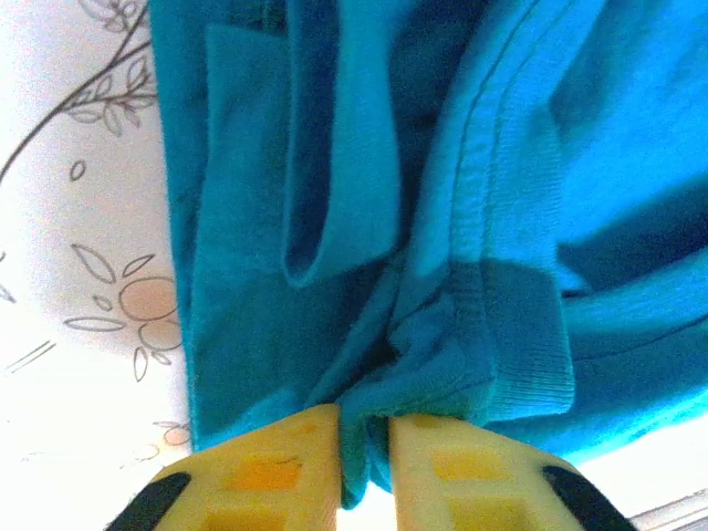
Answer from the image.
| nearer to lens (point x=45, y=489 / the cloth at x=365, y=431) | The cloth at x=365, y=431 |
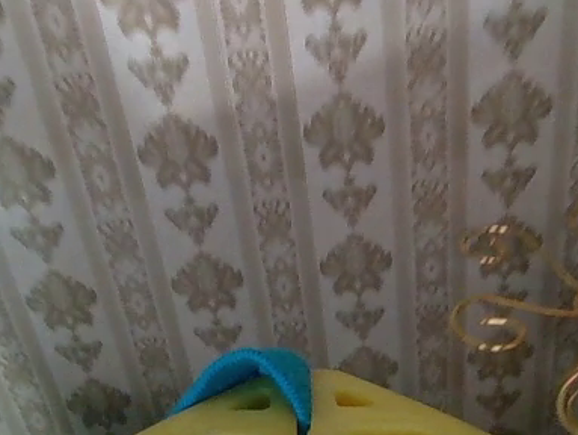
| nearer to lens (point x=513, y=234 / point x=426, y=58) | Point x=426, y=58 |
